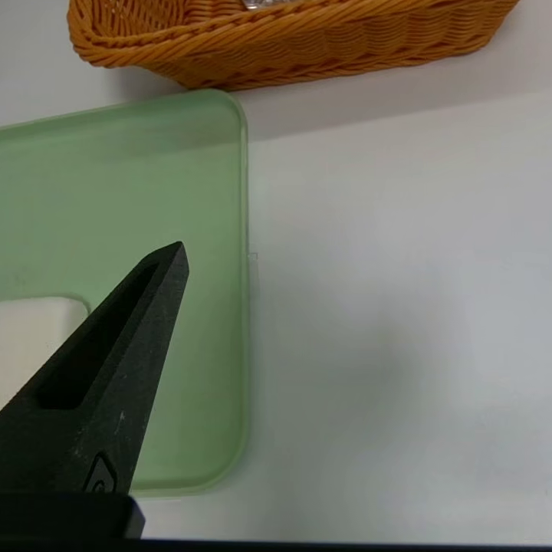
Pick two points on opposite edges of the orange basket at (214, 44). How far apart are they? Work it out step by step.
Real span ≈ 25.8 cm
Opposite edges: (74, 44), (484, 44)
Span in the image = 484 − 74 = 410 px
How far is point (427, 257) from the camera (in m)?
0.301
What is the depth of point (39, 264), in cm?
34.8
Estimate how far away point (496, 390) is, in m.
0.270
